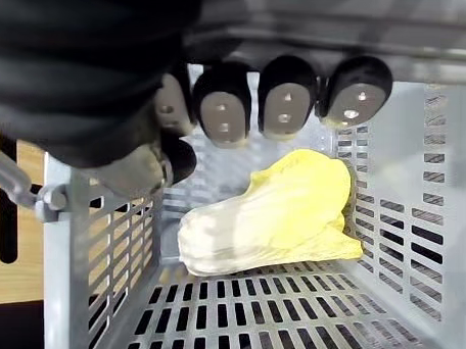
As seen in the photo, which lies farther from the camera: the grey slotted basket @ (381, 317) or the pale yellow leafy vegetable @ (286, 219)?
The pale yellow leafy vegetable.
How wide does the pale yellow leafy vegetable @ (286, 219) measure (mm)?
92 millimetres.
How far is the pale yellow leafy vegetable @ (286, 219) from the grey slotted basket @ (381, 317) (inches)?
4.4 inches.
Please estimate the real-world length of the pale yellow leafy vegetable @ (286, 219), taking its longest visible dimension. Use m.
0.168 metres.
